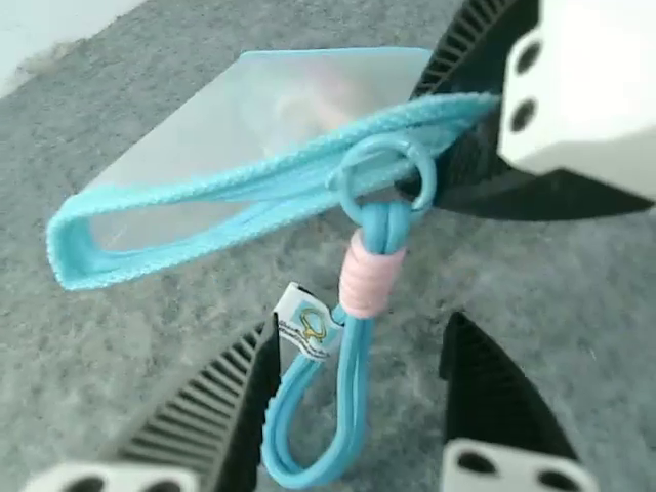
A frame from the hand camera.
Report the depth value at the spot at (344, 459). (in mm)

159 millimetres

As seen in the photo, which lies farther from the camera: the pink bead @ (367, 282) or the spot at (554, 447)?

the pink bead @ (367, 282)

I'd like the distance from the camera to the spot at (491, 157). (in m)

0.095 metres

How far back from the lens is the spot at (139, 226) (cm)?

24.3 centimetres

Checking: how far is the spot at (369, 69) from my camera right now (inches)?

9.7 inches

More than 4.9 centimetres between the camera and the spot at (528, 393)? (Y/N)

Y

